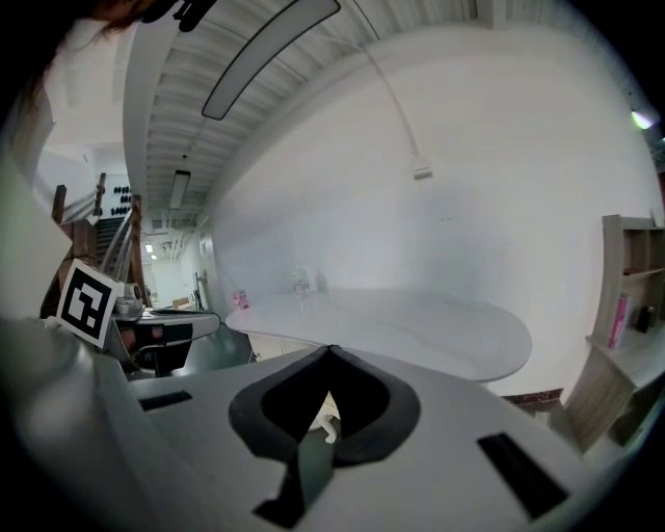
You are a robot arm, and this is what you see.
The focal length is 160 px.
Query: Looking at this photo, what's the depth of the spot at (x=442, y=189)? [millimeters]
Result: 561
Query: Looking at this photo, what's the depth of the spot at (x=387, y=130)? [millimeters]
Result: 640
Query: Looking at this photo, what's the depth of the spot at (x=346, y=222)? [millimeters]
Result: 854
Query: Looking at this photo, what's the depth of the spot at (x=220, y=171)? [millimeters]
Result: 1882
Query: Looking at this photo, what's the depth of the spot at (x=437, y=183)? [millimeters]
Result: 567
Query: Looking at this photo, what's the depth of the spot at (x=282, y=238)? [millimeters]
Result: 1197
